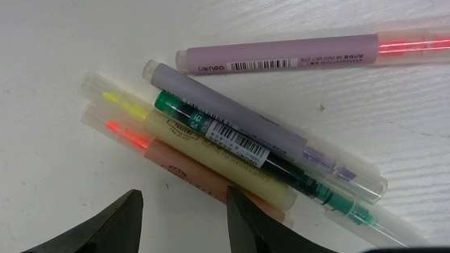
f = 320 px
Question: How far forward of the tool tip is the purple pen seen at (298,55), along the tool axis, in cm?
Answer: 3.0 cm

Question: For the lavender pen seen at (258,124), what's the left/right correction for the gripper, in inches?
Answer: Right by 1.3 in

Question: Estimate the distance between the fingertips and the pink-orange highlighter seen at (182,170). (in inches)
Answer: 0.6 in

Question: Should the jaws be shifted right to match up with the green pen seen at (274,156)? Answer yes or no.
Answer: Yes

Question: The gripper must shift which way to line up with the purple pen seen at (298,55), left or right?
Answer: Right

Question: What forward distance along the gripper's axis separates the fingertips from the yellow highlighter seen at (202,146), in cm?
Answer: 1.9 cm

